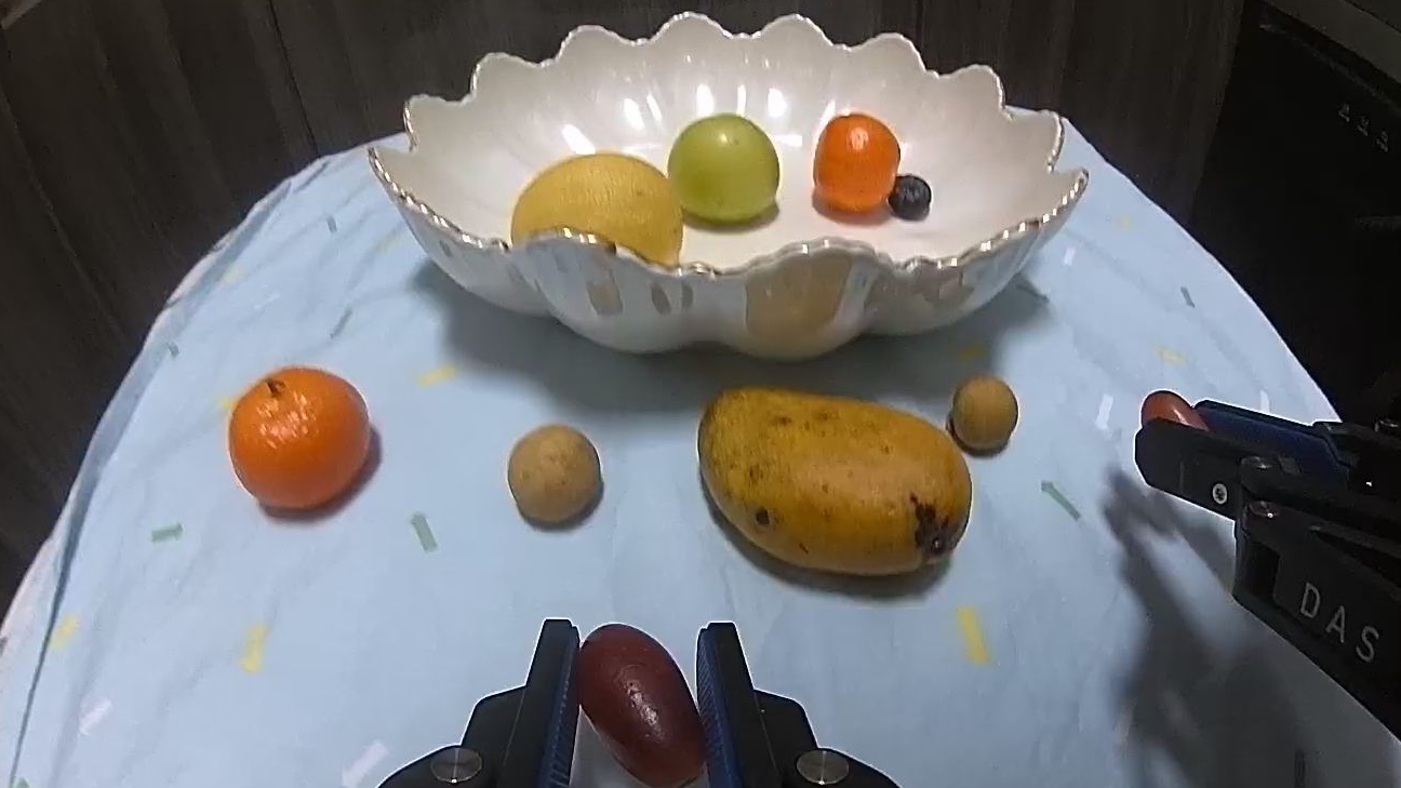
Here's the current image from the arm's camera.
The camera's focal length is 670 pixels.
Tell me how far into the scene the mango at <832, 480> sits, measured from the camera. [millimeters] About 147 mm.
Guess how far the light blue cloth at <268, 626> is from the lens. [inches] About 6.5 in.
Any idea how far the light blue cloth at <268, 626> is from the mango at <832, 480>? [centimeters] About 15.6 cm.
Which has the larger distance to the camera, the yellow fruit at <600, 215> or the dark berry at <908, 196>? The dark berry.
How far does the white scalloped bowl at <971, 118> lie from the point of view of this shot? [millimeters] About 256 mm.
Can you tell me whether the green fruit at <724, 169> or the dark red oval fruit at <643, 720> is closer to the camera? The dark red oval fruit.
